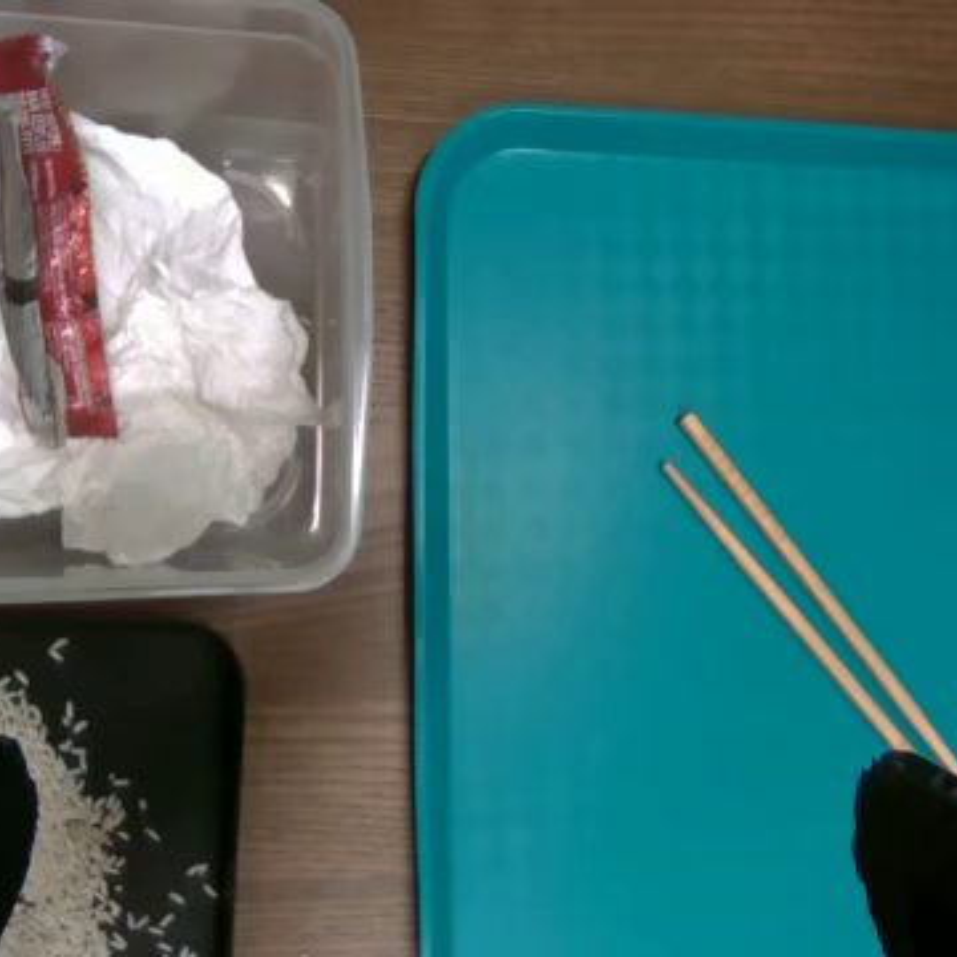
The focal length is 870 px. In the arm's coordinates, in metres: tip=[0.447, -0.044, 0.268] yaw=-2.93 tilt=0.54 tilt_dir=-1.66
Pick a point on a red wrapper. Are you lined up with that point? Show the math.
Red wrapper: pixel (17, 94)
Going straight down, the gripper lands at: (333, 595)
Offset right in the image ≈ -0.098 m
Offset up in the image ≈ 0.154 m
Image right, in the arm's axes = (cos(yaw), sin(yaw)) = (cos(-2.93), sin(-2.93)) = (-0.978, -0.210)
Image up, in the arm's axes = (-sin(yaw), cos(yaw)) = (0.210, -0.978)
Move = offset right · image right + offset up · image up = -0.098 · (-0.978, -0.210) + 0.154 · (0.210, -0.978) = (0.128, -0.130) m
Goal = tip + move = (0.447, -0.044) + (0.128, -0.130) = (0.575, -0.174) m
Length of the move = √(0.128² + (-0.130)²) = 0.182 m
Lined up (within 0.02 m)? 0.182 ≥ 0.02, so no
